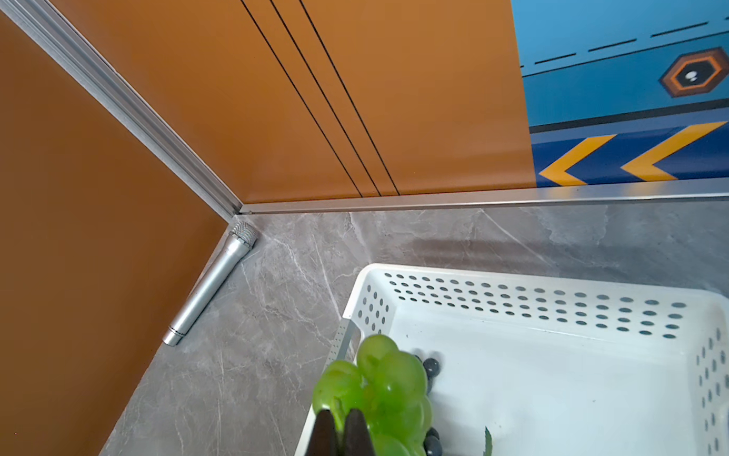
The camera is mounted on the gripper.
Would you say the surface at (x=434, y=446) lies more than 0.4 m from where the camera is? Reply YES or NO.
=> NO
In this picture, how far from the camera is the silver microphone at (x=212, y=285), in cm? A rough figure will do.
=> 61 cm
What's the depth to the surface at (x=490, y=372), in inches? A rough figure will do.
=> 14 in
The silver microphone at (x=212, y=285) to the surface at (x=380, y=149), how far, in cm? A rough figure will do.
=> 37 cm
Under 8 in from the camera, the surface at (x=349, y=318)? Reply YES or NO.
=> NO
